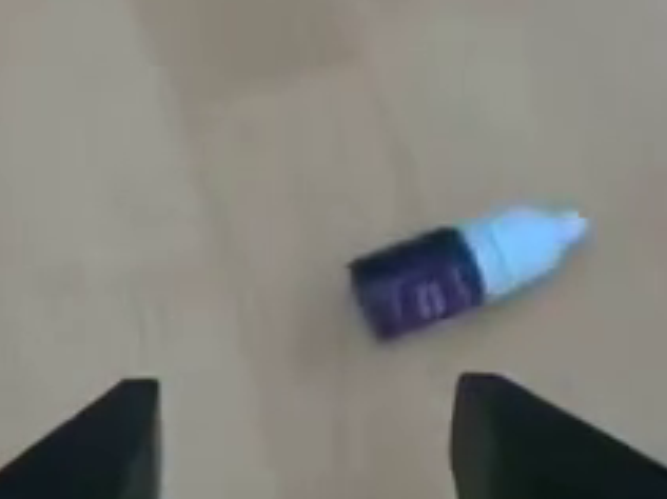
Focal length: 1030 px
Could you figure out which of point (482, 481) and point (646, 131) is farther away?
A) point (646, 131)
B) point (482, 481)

A)

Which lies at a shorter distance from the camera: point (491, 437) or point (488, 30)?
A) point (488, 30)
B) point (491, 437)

B)

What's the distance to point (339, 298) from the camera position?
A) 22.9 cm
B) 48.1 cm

A)

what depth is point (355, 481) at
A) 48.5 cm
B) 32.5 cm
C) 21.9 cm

C)

